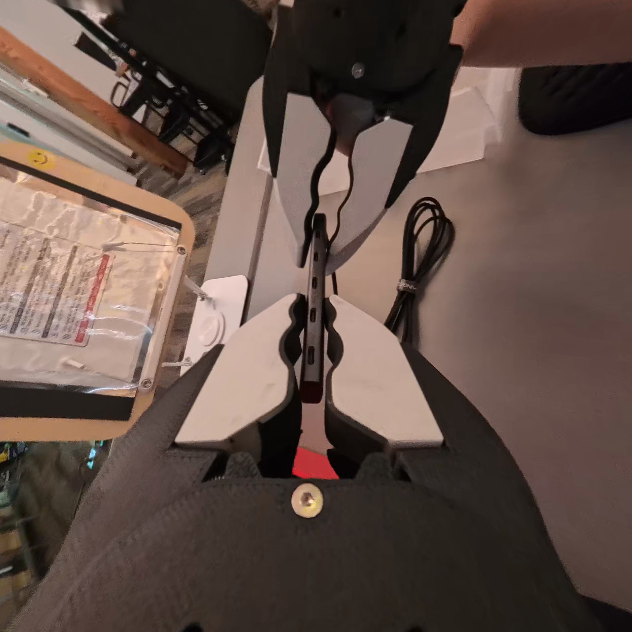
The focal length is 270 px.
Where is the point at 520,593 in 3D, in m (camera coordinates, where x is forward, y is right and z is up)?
(0.040, 0.030, -0.041)

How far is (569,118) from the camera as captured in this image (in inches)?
9.91

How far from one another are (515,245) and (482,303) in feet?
0.213

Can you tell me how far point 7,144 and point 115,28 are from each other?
60.7 cm

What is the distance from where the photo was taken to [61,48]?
333.4cm

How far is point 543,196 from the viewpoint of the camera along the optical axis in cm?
26.1

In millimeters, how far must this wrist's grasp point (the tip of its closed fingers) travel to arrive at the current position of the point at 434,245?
223

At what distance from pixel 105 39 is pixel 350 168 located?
6.708 ft

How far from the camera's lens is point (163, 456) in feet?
0.199

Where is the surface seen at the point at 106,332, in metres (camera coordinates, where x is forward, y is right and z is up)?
(0.344, -0.271, -0.021)

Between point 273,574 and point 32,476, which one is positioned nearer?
point 273,574

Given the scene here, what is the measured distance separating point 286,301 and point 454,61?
0.447ft

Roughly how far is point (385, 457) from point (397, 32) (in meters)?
0.172

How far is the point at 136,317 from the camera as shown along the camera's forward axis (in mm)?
361

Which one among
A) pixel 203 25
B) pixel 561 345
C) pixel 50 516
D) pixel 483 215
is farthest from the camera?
pixel 50 516

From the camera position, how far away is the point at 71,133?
134.52 inches

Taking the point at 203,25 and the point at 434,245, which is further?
the point at 203,25

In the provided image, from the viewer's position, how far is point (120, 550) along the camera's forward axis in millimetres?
44

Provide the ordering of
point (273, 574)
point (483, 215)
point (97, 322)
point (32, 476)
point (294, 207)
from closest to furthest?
1. point (273, 574)
2. point (294, 207)
3. point (483, 215)
4. point (97, 322)
5. point (32, 476)

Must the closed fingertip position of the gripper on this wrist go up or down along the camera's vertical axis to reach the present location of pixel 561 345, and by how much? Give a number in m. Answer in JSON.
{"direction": "down", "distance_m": 0.034}

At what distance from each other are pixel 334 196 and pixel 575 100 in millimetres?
279

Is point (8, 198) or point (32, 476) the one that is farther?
point (32, 476)

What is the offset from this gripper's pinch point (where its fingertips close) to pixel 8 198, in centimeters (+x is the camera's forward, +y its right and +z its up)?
(16.0, -35.2, 12.5)

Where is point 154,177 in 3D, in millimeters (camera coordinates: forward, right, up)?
(3333, -2029, 1736)

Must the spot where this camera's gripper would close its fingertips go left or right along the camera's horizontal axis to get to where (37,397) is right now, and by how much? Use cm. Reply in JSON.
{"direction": "left", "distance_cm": 32.2}

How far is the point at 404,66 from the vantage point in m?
0.123

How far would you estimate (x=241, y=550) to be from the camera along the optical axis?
4.4cm
